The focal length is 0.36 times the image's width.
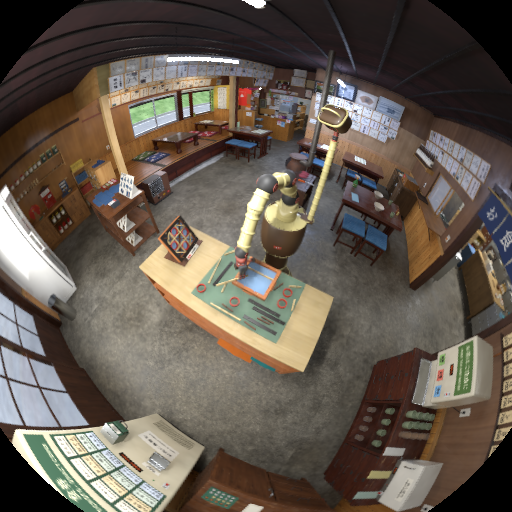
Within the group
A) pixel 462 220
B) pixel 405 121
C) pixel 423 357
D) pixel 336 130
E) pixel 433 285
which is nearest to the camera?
pixel 336 130

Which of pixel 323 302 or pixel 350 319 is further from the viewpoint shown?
pixel 350 319

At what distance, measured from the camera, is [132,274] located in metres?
2.235

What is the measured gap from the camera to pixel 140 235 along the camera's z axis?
8.543 ft

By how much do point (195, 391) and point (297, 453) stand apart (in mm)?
1274

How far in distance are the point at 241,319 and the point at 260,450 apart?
1508mm

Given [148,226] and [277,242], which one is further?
[148,226]

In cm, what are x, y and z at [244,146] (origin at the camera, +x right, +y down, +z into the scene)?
(-28.6, -272.4, 406.6)

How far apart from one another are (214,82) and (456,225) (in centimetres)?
761.2

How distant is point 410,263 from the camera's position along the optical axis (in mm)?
2613

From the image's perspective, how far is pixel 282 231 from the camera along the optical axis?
133.2 centimetres

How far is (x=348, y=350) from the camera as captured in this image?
180.5cm

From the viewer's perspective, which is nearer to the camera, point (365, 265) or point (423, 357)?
point (423, 357)

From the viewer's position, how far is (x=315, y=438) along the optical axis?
1182 mm

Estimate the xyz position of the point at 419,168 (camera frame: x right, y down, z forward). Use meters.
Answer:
(4.177, -2.235, 3.052)

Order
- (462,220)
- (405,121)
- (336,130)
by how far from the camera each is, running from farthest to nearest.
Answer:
(405,121)
(462,220)
(336,130)

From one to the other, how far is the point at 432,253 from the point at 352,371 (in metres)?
2.177

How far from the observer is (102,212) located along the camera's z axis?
1820mm

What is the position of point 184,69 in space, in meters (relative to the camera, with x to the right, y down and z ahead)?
(-1.376, -3.589, 2.077)

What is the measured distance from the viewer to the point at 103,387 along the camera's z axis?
1.256 m

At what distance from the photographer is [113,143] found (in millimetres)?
1977

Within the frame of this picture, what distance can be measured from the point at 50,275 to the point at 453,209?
8.342m

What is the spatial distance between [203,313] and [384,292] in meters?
2.548
